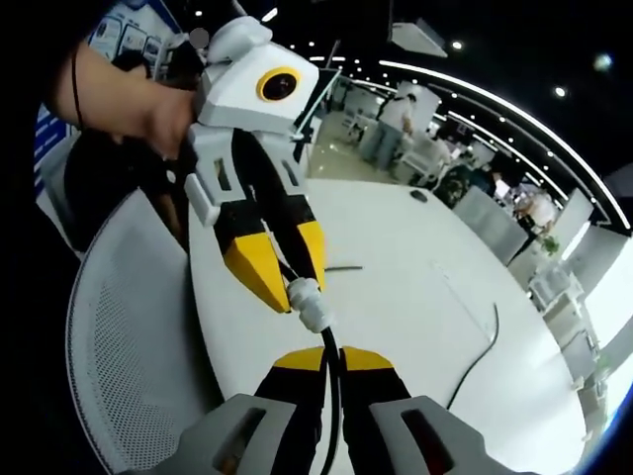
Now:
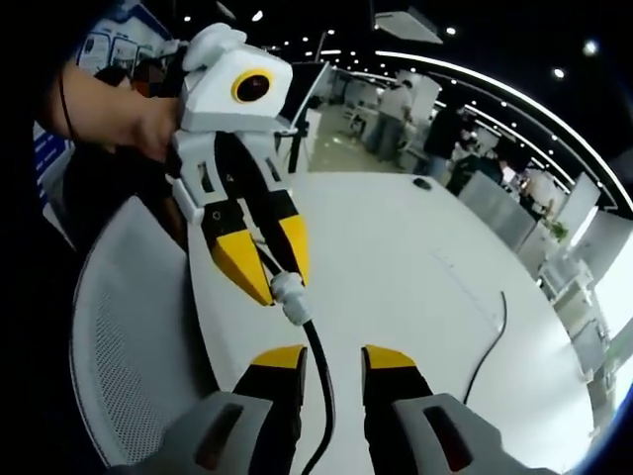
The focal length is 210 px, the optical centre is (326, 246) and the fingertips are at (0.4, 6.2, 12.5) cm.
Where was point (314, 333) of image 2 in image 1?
[331, 340]
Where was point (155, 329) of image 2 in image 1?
[156, 330]
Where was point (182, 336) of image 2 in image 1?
[182, 340]
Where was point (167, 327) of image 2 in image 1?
[169, 329]
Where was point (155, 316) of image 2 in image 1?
[156, 317]
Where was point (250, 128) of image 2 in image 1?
[269, 128]
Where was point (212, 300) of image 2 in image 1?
[212, 304]
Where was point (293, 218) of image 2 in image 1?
[310, 223]
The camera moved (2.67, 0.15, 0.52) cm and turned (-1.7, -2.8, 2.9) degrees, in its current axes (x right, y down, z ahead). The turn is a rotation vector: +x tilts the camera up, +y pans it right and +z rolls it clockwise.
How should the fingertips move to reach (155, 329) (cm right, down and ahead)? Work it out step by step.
Match in image 1: (156, 330)
Lens distortion: too large to triangulate
Estimated depth ≈ 19.6 cm
Right of the camera ≈ -23.0 cm
Down from the camera ≈ 11.1 cm
Offset = (right, down, depth) - fingertips = (-23.0, 11.1, 19.6) - (0.4, 6.2, 12.5) = (-23.4, 4.9, 7.1) cm
Would closing now pinch that exact spot? no
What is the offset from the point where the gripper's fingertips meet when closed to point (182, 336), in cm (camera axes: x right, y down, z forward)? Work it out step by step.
Match in image 1: (182, 340)
Lens distortion: too large to triangulate
Estimated depth ≈ 23.6 cm
Right of the camera ≈ -21.4 cm
Down from the camera ≈ 13.4 cm
Offset = (right, down, depth) - fingertips = (-21.4, 13.4, 23.6) - (0.4, 6.2, 12.5) = (-21.8, 7.2, 11.1) cm
Would closing now pinch that exact spot? no
